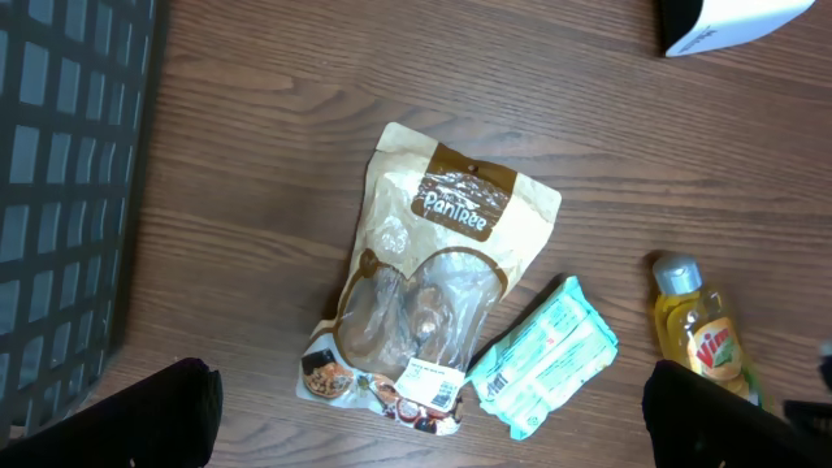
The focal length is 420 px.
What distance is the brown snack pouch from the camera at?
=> approx. 33 cm
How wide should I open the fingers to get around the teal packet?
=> approx. 8 cm
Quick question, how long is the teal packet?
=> approx. 12 cm
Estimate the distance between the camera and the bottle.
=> approx. 34 cm
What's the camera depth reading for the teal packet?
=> approx. 34 cm
